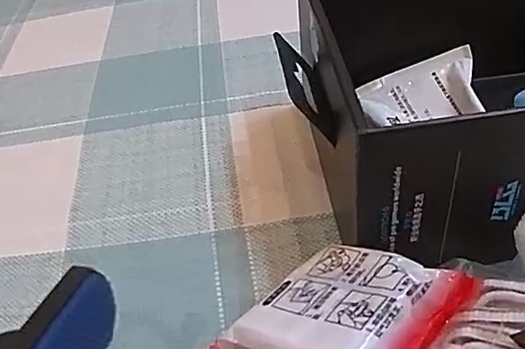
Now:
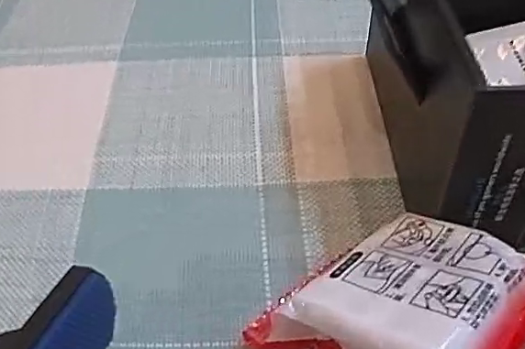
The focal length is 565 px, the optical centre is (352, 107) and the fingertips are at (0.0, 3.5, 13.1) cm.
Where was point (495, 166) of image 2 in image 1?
[394, 195]
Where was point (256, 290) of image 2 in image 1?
[213, 323]
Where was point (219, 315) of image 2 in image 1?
[183, 347]
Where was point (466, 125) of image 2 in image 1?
[356, 165]
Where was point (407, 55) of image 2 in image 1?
[320, 104]
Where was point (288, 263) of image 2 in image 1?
[239, 297]
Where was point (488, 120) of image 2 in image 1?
[380, 157]
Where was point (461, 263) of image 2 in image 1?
[371, 282]
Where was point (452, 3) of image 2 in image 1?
[346, 54]
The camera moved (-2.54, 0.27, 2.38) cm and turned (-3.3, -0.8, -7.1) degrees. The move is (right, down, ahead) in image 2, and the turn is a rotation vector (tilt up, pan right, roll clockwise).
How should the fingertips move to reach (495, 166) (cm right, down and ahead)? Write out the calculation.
In image 1: (394, 195)
Lens distortion: small
Without the rotation = (394, 195) rotated by (3.3, 0.8, 7.1) degrees = (392, 167)
Parallax in x = 392 - 495 = -103 px
Pixels from centre = 392 - 352 = 40 px
Depth = (focal length × move right - pixels from centre × move ahead) / parallax = (565 × (-2.54) - 40 × 2.38) / (-103) = (-1435.1 - 95.2) / (-103) = -1530.3 / (-103) = 14.9 cm
Right of the camera = (x - centre x) × depth / focal length = (495 - 352) × 14.9 / 565 = 3.8 cm
Down from the camera = (y - centre y) × depth / focal length = (166 - 107) × 14.9 / 565 = 1.6 cm
Offset = (right, down, depth) - fingertips = (3.8, 1.6, 14.9) - (0.0, 3.5, 13.1) = (3.8, -1.9, 1.8) cm
Between the fingers? no
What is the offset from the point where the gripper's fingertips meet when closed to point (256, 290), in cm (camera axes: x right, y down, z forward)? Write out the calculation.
In image 1: (213, 323)
Lens distortion: too large to triangulate
Depth by eye ≈ 16.3 cm
Right of the camera ≈ -2.9 cm
Down from the camera ≈ 5.6 cm
Offset = (right, down, depth) - fingertips = (-2.9, 5.6, 16.3) - (0.0, 3.5, 13.1) = (-2.9, 2.1, 3.2) cm
Between the fingers? no
